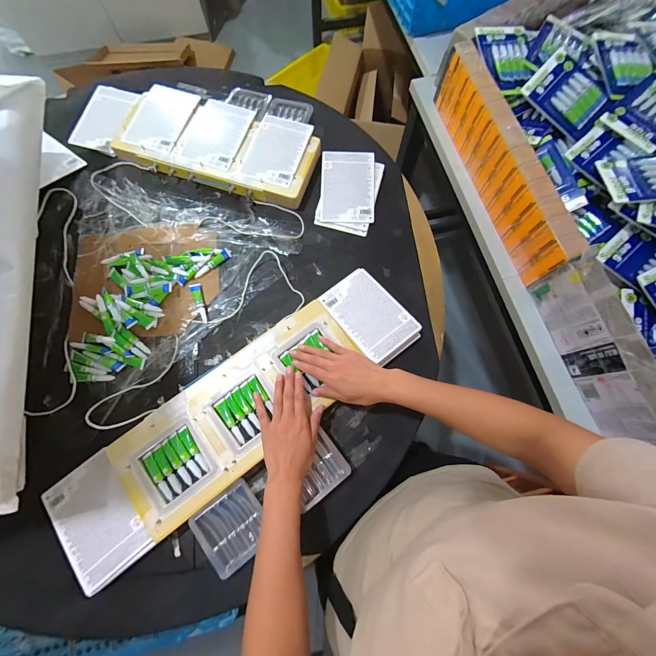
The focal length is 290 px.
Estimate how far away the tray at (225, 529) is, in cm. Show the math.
Edge pixels: (203, 552), (261, 505)
Actual span ≈ 11.8 cm
Span in the image = sqrt((261 - 203)^2 + (552 - 505)^2) = 75 px
Distance = focal length * actual span / span in the image = 290 * 11.8 / 75 = 45.6 cm
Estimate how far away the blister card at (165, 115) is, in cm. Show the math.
Edge pixels: (176, 88), (144, 149)
Actual span ≈ 15.2 cm
Span in the image = sqrt((176 - 144)^2 + (149 - 88)^2) = 69 px
Distance = focal length * actual span / span in the image = 290 * 15.2 / 69 = 63.9 cm
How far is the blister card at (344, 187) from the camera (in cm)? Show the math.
Edge pixels: (347, 151), (347, 223)
Actual span ≈ 15.7 cm
Span in the image = 223 - 151 = 72 px
Distance = focal length * actual span / span in the image = 290 * 15.7 / 72 = 63.2 cm
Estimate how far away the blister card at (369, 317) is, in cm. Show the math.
Edge pixels: (342, 279), (401, 352)
Actual span ≈ 17.9 cm
Span in the image = sqrt((401 - 342)^2 + (352 - 279)^2) = 94 px
Distance = focal length * actual span / span in the image = 290 * 17.9 / 94 = 55.2 cm
